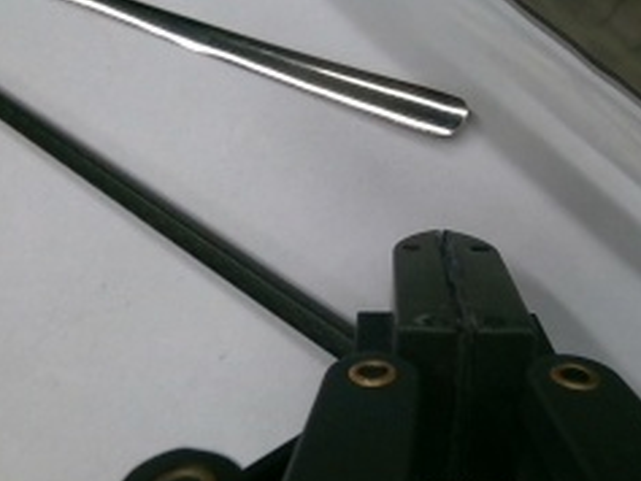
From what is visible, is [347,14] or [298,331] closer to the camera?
[298,331]

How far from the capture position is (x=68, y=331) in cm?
11.9

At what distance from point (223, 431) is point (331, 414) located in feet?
0.173

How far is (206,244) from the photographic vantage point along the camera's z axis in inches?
4.79

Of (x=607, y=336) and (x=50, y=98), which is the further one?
(x=50, y=98)

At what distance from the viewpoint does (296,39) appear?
0.137 metres

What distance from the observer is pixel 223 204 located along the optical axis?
4.89 inches

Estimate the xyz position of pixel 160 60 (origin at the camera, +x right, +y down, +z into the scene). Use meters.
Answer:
(-0.036, -0.041, 0.139)

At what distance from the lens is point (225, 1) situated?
143mm

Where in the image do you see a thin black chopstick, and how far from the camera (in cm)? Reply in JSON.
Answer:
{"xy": [82, 168], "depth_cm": 13.2}

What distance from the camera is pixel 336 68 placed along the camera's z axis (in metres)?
0.131

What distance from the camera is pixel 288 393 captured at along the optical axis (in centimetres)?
10.9

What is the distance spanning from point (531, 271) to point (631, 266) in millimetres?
19

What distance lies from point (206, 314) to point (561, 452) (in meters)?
0.076

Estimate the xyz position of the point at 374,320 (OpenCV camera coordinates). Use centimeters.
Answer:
(0.8, 1.2, 8.7)

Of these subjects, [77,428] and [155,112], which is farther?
[155,112]

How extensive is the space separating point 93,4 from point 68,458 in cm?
10.3

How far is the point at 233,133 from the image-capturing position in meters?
0.130
